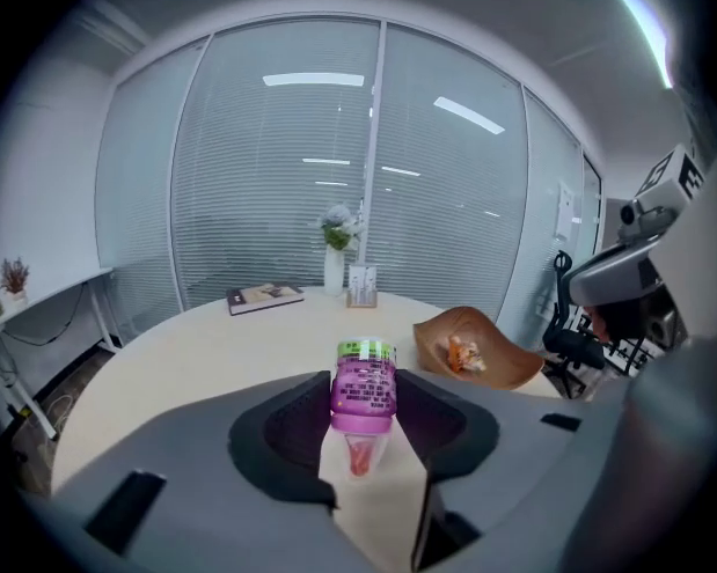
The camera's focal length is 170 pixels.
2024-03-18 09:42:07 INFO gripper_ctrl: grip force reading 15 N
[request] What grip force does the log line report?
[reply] 15 N
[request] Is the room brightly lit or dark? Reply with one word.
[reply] Bright
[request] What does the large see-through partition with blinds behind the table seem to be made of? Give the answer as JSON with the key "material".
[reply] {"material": "glass"}
[request] Camera-to-point [283, 343] range, in centimeters?
[reply] 36.4 cm.
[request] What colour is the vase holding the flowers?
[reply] It is white.
[request] Could you figure out which of point [434, 320] and the spot at [365, 389] is farther away?
[reply] Point [434, 320].
